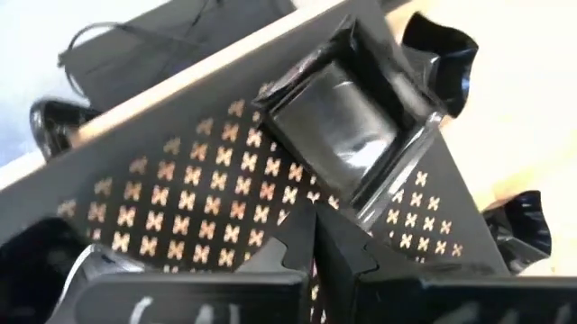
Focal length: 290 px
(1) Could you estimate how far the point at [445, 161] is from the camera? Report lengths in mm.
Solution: 158 mm.
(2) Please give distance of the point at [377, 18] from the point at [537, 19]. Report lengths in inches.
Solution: Roughly 14.0 in in a straight line.
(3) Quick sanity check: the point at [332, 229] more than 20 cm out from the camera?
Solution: No.
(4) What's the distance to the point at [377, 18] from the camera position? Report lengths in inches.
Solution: Close to 5.7 in.
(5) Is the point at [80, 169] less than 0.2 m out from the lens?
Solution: Yes.
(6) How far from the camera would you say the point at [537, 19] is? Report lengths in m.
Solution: Its depth is about 0.358 m.
